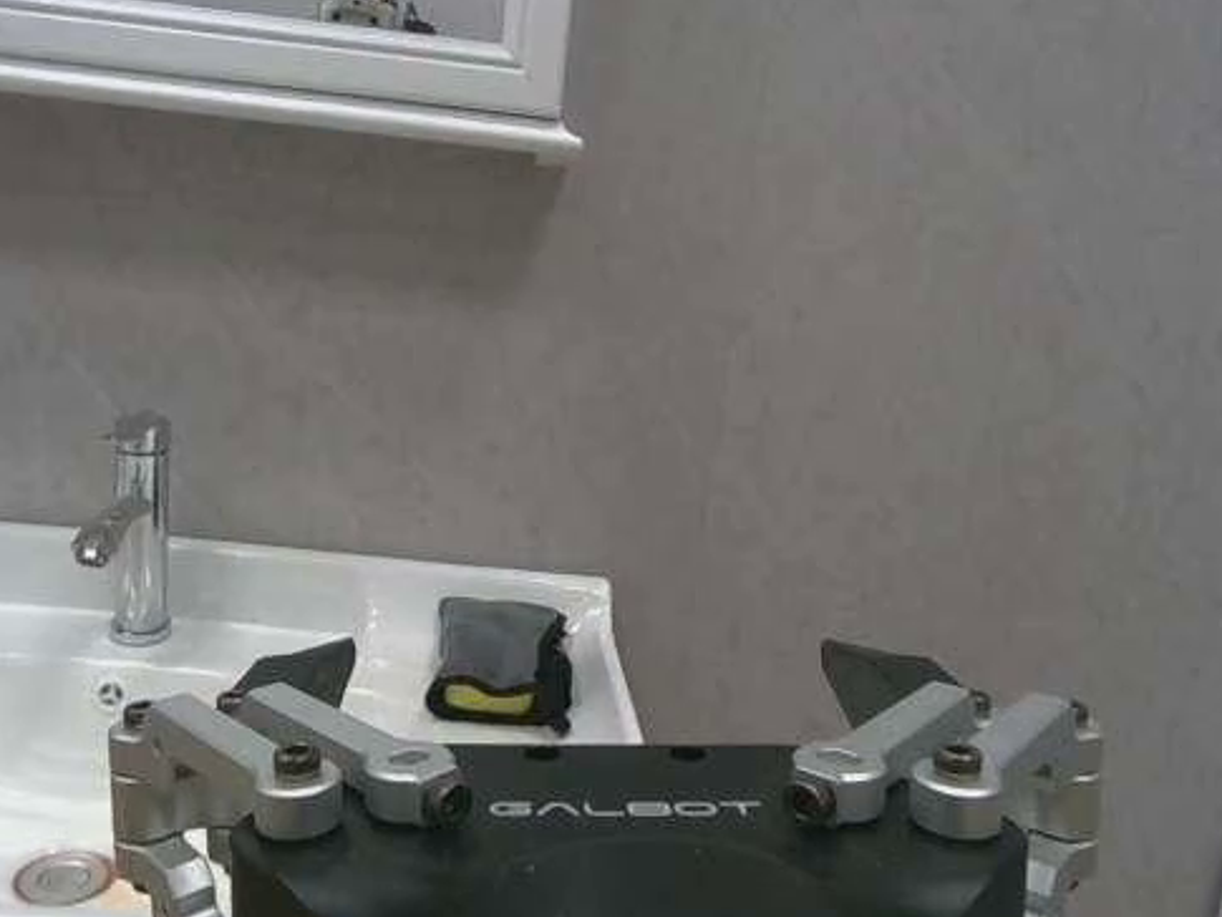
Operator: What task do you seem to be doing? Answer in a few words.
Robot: Reaching for a folded cloth by a sink
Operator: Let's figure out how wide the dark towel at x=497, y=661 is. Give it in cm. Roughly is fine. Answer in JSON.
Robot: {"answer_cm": 10}
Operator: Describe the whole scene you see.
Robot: A white washbasin with a shiny metal tap stands against a plain grey wall, with the corner of a white-framed mirror or cabinet above it. A folded dark grey and black cloth item with a yellow patch rests on the right side of the basin. My open two-fingered gripper fills the bottom of the view.
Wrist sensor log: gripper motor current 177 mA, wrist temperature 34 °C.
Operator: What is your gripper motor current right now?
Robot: My gripper motor current is 177 mA.
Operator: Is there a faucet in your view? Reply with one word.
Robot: Yes
